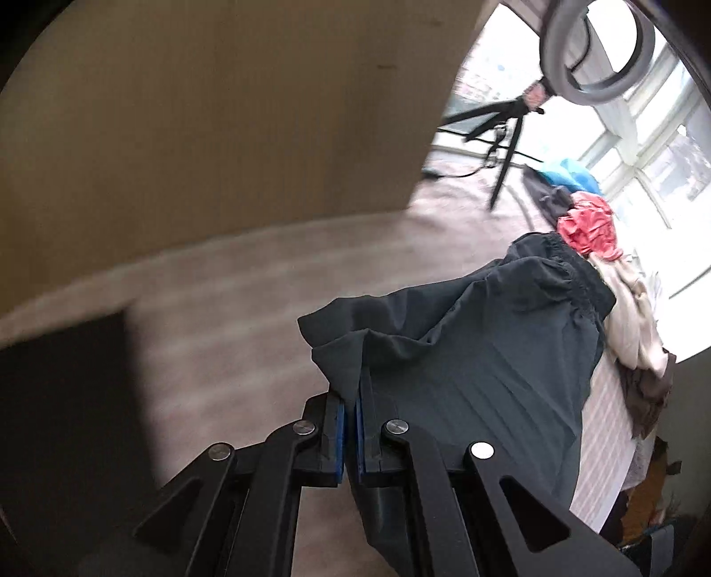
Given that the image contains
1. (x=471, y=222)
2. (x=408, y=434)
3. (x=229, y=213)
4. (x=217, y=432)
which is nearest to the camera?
(x=408, y=434)

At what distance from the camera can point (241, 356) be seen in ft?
0.579

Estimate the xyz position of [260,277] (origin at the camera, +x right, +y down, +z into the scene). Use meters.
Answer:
(-0.074, -0.017, 0.209)

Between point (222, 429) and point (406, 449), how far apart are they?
0.137 meters

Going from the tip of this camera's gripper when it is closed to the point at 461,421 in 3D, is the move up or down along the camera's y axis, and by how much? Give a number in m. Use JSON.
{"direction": "down", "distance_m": 0.051}

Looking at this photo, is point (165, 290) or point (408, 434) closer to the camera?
point (408, 434)

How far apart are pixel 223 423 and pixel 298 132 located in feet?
0.709

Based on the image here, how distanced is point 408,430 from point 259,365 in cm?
13.3

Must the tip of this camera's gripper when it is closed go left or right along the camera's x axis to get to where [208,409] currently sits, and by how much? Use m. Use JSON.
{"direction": "left", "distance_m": 0.096}

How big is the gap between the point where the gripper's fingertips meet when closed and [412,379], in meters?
0.057

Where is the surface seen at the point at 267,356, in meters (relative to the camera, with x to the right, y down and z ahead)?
(-0.060, 0.041, 0.182)

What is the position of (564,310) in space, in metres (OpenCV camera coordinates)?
(0.253, 0.014, 0.255)

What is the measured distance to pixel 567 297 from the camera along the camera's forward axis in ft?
0.838

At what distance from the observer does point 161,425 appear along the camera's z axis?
13.5cm

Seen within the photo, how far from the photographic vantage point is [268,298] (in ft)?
0.666

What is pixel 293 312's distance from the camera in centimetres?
20.4

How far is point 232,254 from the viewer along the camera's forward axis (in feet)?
0.691

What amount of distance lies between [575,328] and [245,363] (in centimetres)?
34.8

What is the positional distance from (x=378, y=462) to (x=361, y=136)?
231 millimetres

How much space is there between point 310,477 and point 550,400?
246mm

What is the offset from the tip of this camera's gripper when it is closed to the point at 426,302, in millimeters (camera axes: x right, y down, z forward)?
(52, -32, 56)

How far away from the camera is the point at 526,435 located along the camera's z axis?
6.97 inches

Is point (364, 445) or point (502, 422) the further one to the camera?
point (502, 422)

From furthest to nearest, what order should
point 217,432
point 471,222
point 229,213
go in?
point 471,222, point 229,213, point 217,432

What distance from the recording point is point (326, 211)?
260 millimetres

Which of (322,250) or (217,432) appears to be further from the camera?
(322,250)

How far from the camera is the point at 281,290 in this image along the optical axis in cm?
20.9
